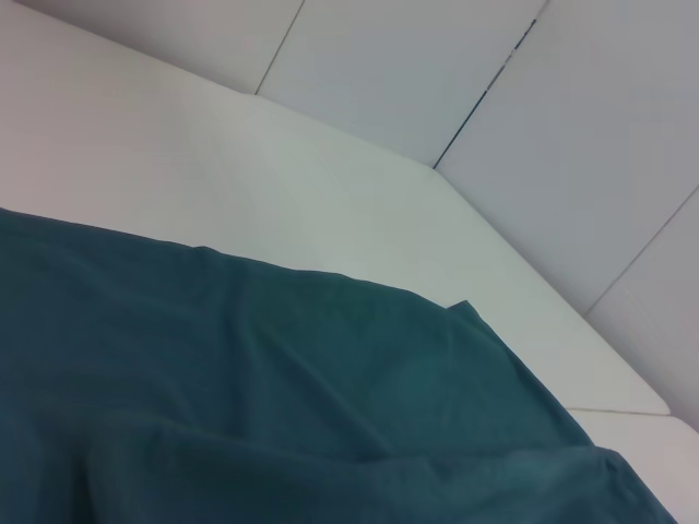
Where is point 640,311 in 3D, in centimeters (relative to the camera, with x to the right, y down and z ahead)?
(40.6, 6.1, 91.5)

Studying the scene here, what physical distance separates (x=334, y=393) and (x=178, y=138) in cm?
35.7

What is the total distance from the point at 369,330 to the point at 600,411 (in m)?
0.310

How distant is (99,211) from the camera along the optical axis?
0.488 meters

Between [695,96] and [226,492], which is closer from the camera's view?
[226,492]

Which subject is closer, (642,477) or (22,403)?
(22,403)

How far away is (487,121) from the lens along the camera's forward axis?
1.148m

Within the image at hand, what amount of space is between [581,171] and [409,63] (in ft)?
1.024

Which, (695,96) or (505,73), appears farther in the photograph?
(505,73)

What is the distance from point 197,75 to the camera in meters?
0.895

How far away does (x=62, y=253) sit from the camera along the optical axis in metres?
0.420

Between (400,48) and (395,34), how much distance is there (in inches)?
1.01

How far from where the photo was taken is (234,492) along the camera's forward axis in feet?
1.086

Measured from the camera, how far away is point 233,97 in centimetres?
89.9

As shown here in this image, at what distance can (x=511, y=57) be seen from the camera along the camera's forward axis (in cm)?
112.6

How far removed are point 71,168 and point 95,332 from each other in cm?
19.1

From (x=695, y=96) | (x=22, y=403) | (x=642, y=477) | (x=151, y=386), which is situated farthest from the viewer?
(x=695, y=96)

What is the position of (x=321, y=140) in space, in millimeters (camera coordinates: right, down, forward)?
(-30, -184, 965)

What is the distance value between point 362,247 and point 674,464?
39.3 cm

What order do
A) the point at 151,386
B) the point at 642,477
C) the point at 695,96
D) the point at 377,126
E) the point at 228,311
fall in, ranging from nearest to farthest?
1. the point at 151,386
2. the point at 228,311
3. the point at 642,477
4. the point at 695,96
5. the point at 377,126

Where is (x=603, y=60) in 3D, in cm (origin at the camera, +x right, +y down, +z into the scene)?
(38.8, -30.7, 99.9)

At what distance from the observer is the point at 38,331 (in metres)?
0.356

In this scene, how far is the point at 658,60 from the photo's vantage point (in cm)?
93.8
